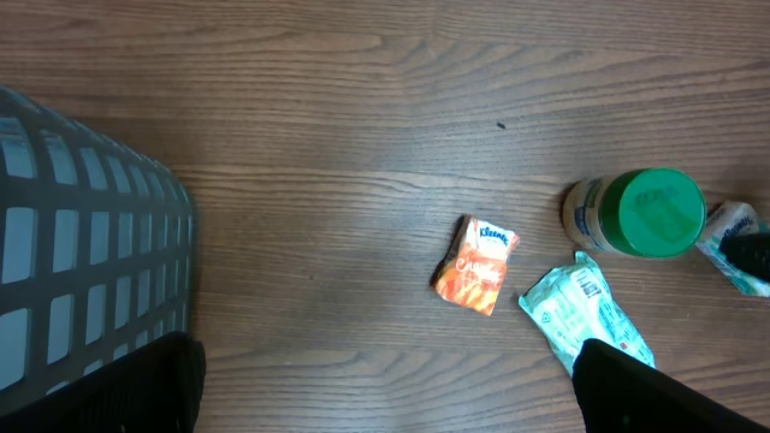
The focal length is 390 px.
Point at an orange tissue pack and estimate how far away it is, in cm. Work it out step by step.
Position in the image: (472, 272)
Edges: (460, 304), (490, 224)
Span in the image = √((490 - 460)² + (304 - 224)²) = 85 px
Real span ≈ 7.2 cm
Depth = focal length · real span / span in the image = 390 · 7.2 / 85 = 33.0 cm
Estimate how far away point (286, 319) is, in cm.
35.2
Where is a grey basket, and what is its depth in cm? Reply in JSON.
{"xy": [98, 211], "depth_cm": 19.1}
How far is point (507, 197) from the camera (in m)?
0.358
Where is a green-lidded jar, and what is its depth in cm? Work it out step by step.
Position in the image: (634, 212)
Edges: (634, 171), (634, 255)
Span in the image = 255 - 171 = 84 px
Real span ≈ 6.1 cm
Depth = focal length · real span / span in the image = 390 · 6.1 / 84 = 28.3 cm
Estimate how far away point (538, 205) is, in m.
0.359
